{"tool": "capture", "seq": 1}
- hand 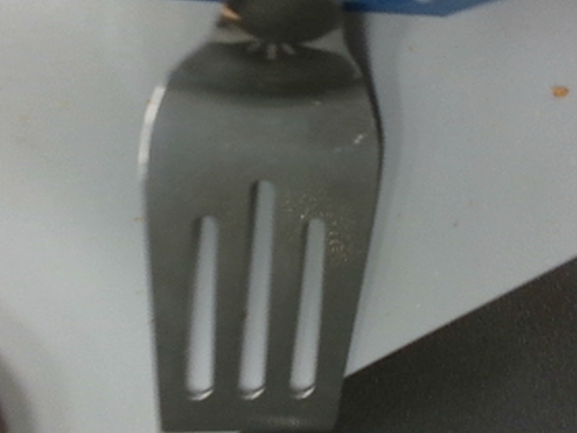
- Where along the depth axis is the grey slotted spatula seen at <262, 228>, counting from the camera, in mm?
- The distance from the camera to the grey slotted spatula seen at <262, 228> is 124 millimeters.
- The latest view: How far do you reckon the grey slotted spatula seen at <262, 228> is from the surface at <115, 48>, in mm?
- distance from the grey slotted spatula seen at <262, 228> to the surface at <115, 48> is roughly 43 millimeters
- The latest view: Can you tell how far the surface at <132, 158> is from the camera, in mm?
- Looking through the camera, the surface at <132, 158> is about 114 millimeters away.
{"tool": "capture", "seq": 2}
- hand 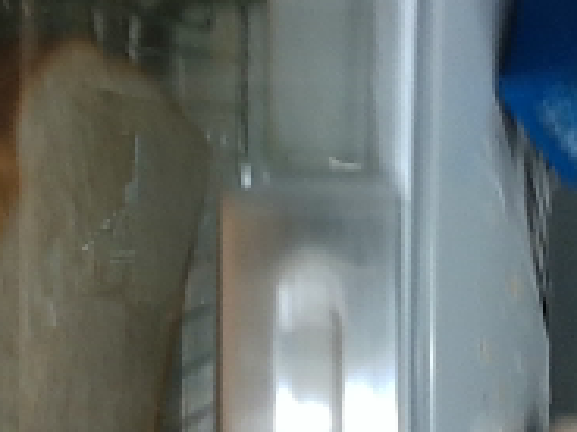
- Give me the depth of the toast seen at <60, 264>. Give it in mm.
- The range from the camera to the toast seen at <60, 264> is 230 millimeters.
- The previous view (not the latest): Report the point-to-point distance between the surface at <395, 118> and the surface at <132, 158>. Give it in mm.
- The surface at <395, 118> and the surface at <132, 158> are 48 millimeters apart.
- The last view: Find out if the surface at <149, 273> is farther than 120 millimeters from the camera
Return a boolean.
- True
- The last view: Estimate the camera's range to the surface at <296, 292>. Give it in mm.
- Relative to the camera, the surface at <296, 292> sits at a depth of 107 millimeters.
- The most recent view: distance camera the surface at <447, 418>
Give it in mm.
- The surface at <447, 418> is at a depth of 174 millimeters.
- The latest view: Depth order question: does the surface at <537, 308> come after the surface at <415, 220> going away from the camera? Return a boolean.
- True
